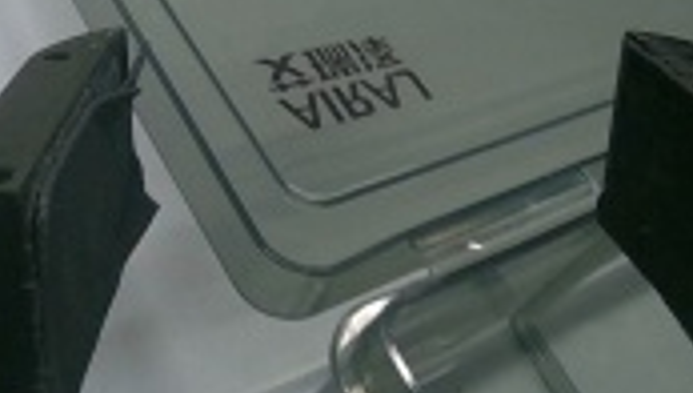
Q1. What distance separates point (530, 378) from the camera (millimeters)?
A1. 144

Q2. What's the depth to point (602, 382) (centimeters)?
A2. 14.9

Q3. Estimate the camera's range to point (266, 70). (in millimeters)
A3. 158

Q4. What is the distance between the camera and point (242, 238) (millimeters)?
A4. 100

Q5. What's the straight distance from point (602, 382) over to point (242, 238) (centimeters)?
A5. 7.6

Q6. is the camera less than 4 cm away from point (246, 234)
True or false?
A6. False.

